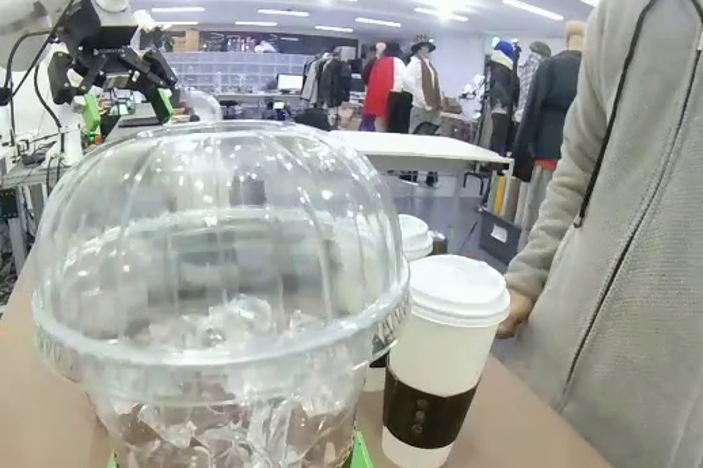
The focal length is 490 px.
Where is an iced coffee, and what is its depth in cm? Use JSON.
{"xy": [223, 379], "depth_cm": 8.0}
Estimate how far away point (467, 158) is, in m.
2.019
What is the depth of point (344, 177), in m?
0.090
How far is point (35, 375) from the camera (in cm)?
48.5
